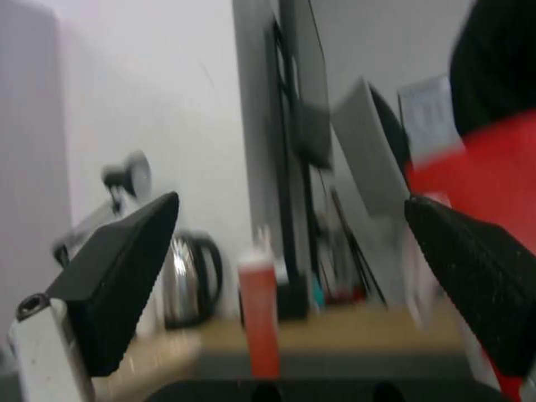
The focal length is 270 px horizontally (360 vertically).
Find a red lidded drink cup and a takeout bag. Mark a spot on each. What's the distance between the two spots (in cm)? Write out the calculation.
Red lidded drink cup: at (258, 317), depth: about 52.7 cm
Takeout bag: at (491, 173), depth: about 26.2 cm
Offset across the image: about 30.4 cm
Depth offset = 52.7 - 26.2 = 26.5 cm
Total distance = sqrt(offset across the image^2 + depth offset^2) = sqrt(30.4^2 + 26.5^2) = 40.3 cm
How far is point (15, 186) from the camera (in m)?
1.001
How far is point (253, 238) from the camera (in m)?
0.937
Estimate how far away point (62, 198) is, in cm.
112.7
